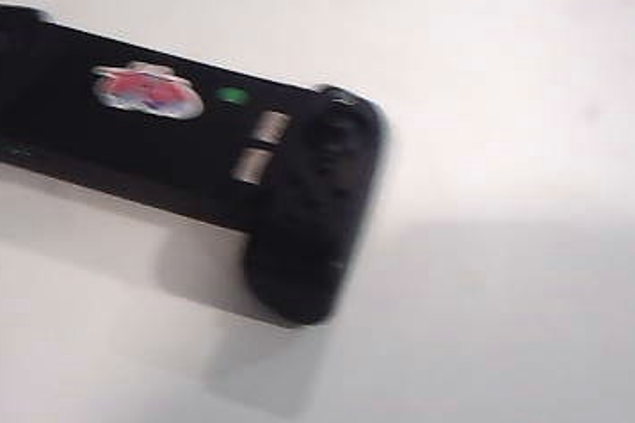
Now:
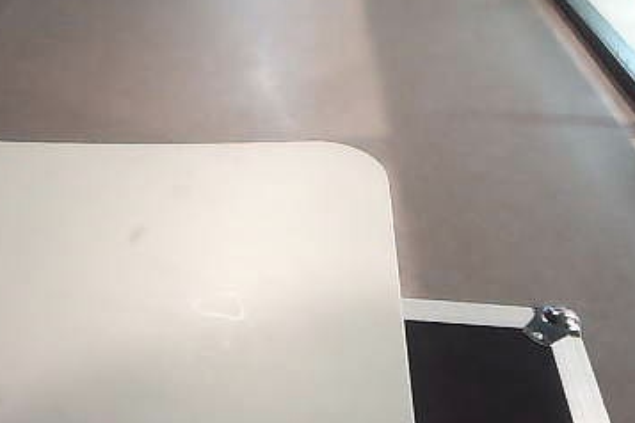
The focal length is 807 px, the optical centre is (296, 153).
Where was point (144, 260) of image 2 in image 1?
[607, 147]
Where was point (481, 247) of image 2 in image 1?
out of view
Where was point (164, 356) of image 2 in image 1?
out of view
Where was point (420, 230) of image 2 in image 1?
out of view
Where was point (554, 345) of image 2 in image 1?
out of view
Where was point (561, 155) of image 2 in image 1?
out of view
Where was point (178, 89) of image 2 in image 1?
out of view
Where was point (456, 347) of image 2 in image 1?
out of view
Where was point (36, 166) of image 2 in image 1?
out of view
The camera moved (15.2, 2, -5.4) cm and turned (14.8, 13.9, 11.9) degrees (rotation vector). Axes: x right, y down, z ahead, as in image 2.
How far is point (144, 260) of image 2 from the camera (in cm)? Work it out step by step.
In image 1: (607, 147)
Lens distortion: small
Corrected for the turn = (607, 147) rotated by (-14.8, -13.9, -11.9) degrees = (416, 310)
Disparity in x = 416 − 144 = 272 px
Pixels from centre = 416 − 296 = 120 px
Depth = (focal length × move right − pixels from centre × move ahead) ÷ disparity = (807 × 15.2 − 120 × (-5.4)) ÷ 272 = (12266.4 − (-648)) ÷ 272 = 12914.4 ÷ 272 = 47.5 cm
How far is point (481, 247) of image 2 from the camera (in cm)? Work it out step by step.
In image 1: out of view, so can't triangulate
Depth by eye ≈ 173.7 cm
